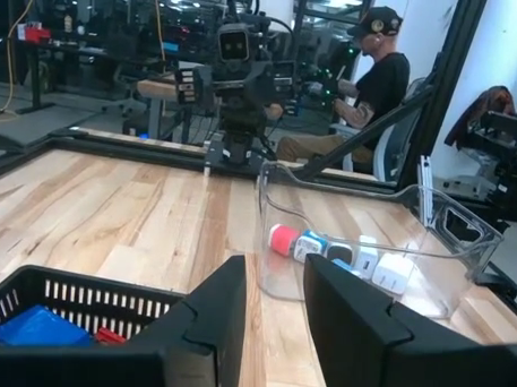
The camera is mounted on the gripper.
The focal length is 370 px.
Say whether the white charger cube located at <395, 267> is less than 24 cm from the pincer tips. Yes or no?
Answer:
no
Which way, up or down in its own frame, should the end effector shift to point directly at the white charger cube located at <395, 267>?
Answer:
down
